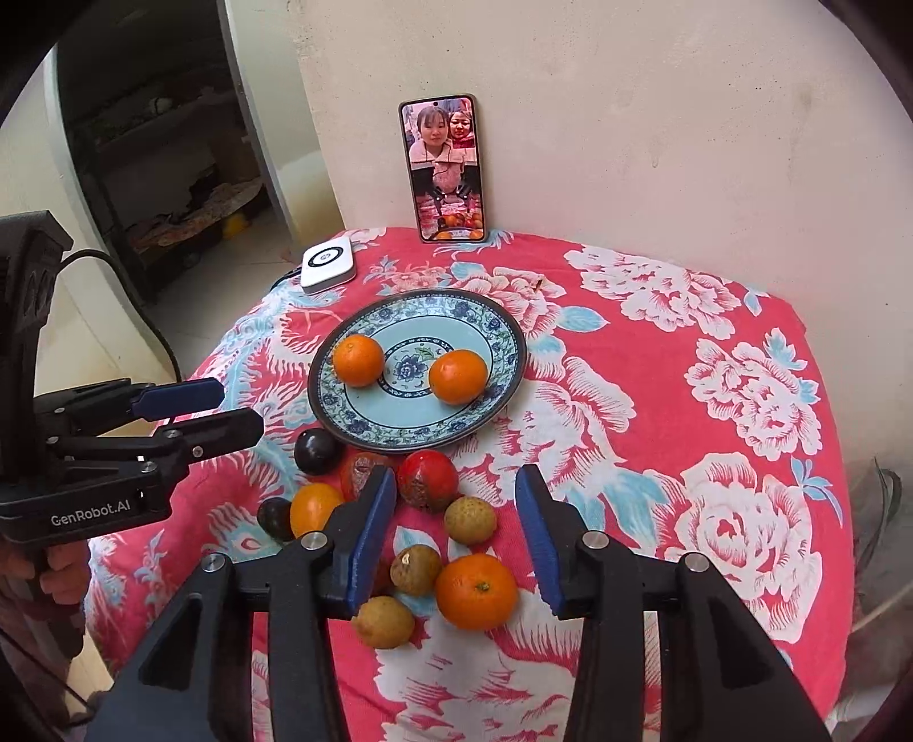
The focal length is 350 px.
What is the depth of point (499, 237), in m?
0.348
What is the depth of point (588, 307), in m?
0.264
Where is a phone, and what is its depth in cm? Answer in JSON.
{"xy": [439, 127], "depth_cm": 27.1}
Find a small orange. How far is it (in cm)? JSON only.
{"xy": [477, 593], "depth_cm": 12.0}
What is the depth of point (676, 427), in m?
0.183
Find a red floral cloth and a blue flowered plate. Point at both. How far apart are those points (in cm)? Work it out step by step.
Red floral cloth: at (670, 403), depth ≈ 19.6 cm
Blue flowered plate: at (391, 415), depth ≈ 21.5 cm
Gap in the image plane ≈ 17.8 cm
Depth gap = 21.5 − 19.6 = 1.9 cm
Total distance = √(gap in the image plane² + depth gap²) = √(17.8² + 1.9²) = 17.9 cm
